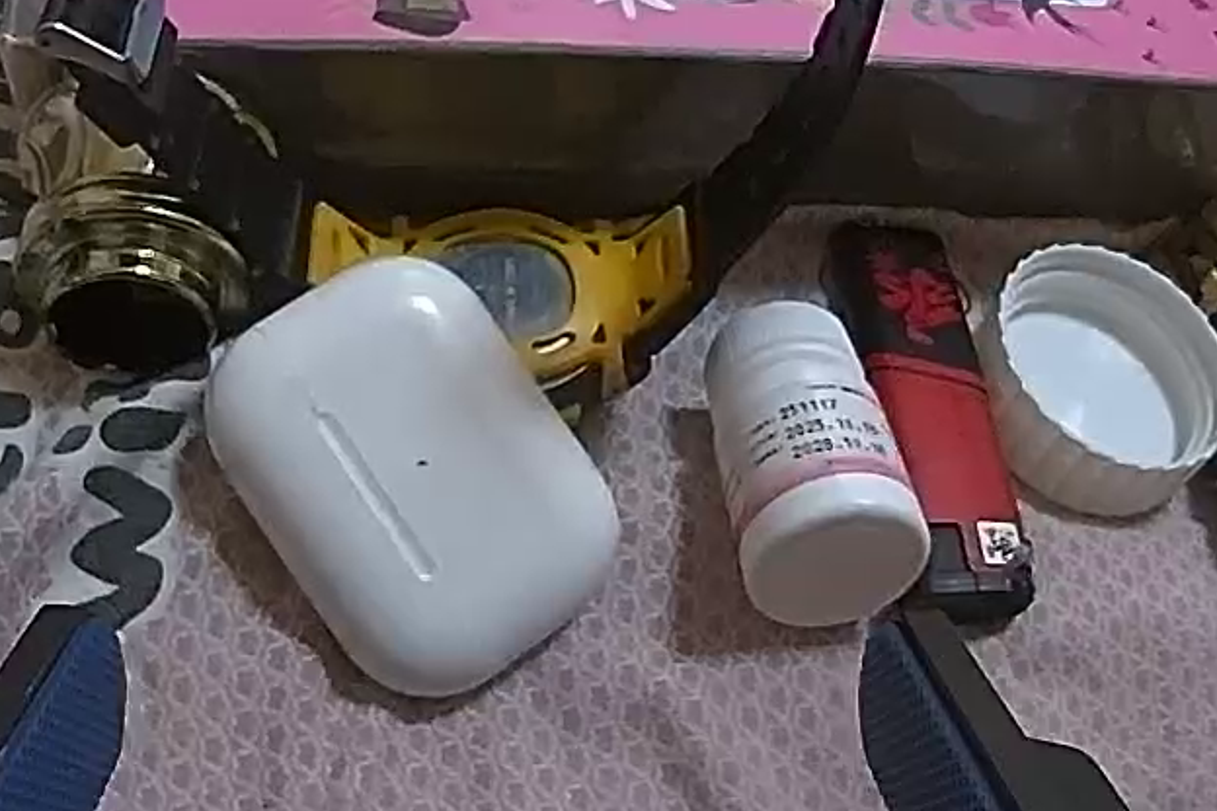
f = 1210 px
With the gripper opened to 2 centimetres, will the white rounded plastic earbud case at column 412, row 478 fit between the fingers?
Answer:
no
Find the distance between the shallow grey cardboard box at column 1108, row 139 and the camera.
Answer:
20.4 centimetres
How far away from the viewer does the white rounded plastic earbud case at column 412, row 478 sit?
Answer:
16.0 centimetres
